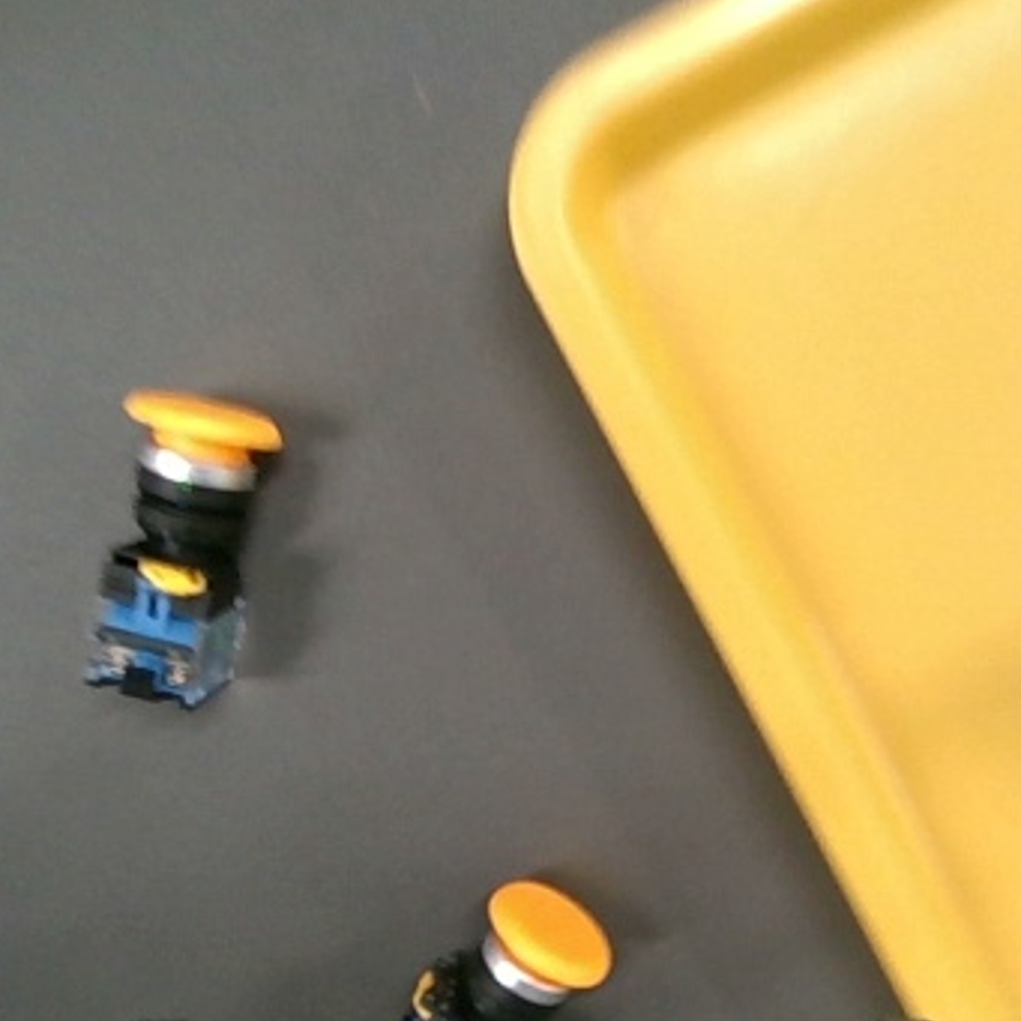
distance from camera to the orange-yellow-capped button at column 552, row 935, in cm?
Roughly 33 centimetres.

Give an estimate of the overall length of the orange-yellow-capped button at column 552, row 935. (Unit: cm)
Roughly 4 centimetres.

